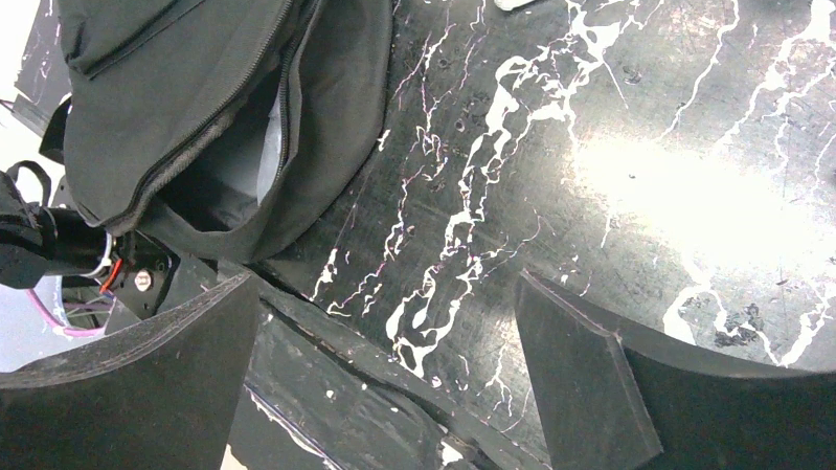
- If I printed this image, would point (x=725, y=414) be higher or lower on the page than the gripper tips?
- Lower.
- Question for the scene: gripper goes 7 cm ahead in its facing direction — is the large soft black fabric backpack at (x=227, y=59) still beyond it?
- Yep.
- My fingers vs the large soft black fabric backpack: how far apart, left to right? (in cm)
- Left: 9.0 cm.
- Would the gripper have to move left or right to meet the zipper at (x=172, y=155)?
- Left.
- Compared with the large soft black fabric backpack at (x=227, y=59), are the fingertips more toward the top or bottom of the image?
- Bottom.
